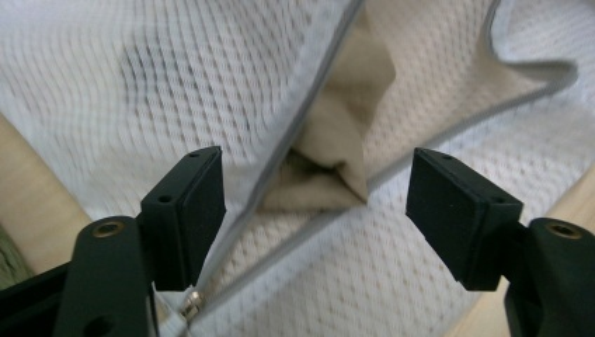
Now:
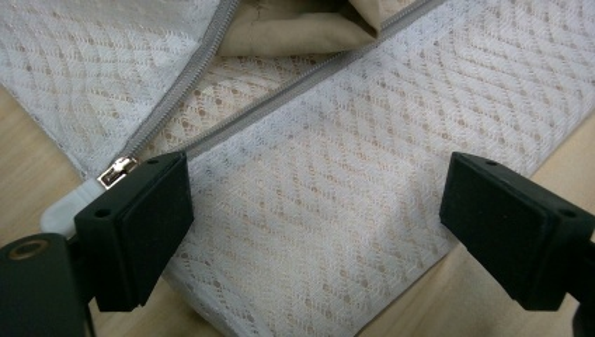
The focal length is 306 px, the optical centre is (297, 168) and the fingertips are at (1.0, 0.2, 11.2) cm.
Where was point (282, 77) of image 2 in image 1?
[300, 221]
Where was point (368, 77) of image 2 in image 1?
[363, 219]
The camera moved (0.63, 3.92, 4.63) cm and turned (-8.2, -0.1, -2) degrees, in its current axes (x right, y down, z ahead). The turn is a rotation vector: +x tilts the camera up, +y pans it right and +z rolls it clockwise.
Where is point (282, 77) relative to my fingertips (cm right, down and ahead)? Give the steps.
Match in image 1: (300, 221)
Lens distortion: small
Corrected for the turn = (300, 221) rotated by (8.2, 0.1, 2) degrees = (299, 177)
Shift in y = 177 − 77 = 100 px
Pixels from centre = 177 − 168 = 9 px
Depth = (focal length × move down − pixels from centre × move ahead) ÷ shift = (306 × 3.92 − 9 × 4.63) ÷ 100 = (1199.52 − 41.67) ÷ 100 = 1157.85 ÷ 100 = 11.6 cm
Right of the camera = (x − centre x) × depth ÷ focal length = (282 − 297) × 11.6 ÷ 306 = -0.6 cm
Down from the camera = (y − centre y) × depth ÷ focal length = (77 − 168) × 11.6 ÷ 306 = -3.4 cm
From the fingertips = (right, down, depth) − fingertips = (-0.6, -3.4, 11.6) − (1.0, 0.2, 11.2) = (-1.6, -3.6, 0.4) cm
Would the fingertips close on that exact spot? no
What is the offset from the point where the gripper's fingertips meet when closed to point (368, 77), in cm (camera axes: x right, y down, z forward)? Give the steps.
Match in image 1: (363, 219)
Lens distortion: small
Corrected for the turn = (363, 219) rotated by (8.2, 0.1, 2) degrees = (362, 177)
Shift in y = 177 − 77 = 100 px
Pixels from centre = 177 − 168 = 9 px
Depth = (focal length × move down − pixels from centre × move ahead) ÷ shift = (306 × 3.92 − 9 × 4.63) ÷ 100 = (1199.52 − 41.67) ÷ 100 = 1157.85 ÷ 100 = 11.6 cm
Right of the camera = (x − centre x) × depth ÷ focal length = (368 − 297) × 11.6 ÷ 306 = 2.7 cm
Down from the camera = (y − centre y) × depth ÷ focal length = (77 − 168) × 11.6 ÷ 306 = -3.4 cm
From the fingertips = (right, down, depth) − fingertips = (2.7, -3.4, 11.6) − (1.0, 0.2, 11.2) = (1.7, -3.6, 0.4) cm
Would the fingertips close on that exact spot? no
